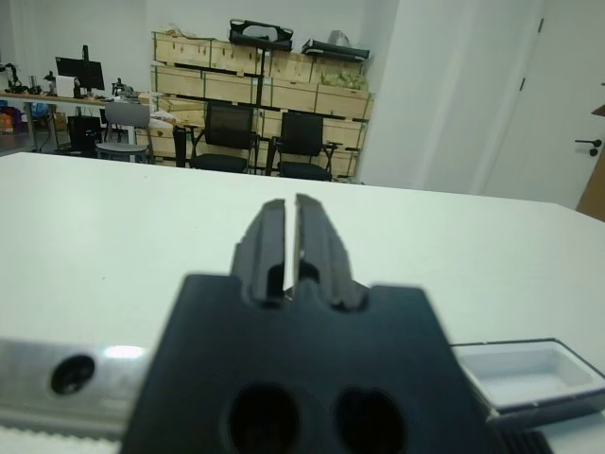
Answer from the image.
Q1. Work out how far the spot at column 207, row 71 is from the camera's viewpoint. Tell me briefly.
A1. Around 271 cm.

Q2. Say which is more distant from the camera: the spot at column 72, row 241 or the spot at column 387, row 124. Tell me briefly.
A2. It would be the spot at column 387, row 124.

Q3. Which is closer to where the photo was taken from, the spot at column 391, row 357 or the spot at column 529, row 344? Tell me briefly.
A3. The spot at column 391, row 357.

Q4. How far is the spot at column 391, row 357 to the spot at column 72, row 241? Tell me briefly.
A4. Best guess: 34 cm.

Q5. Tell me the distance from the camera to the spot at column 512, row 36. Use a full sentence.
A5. The camera is 224 cm from the spot at column 512, row 36.

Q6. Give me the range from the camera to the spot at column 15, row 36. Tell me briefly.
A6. Somewhere near 310 cm.

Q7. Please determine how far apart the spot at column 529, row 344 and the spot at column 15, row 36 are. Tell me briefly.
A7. Around 501 cm.

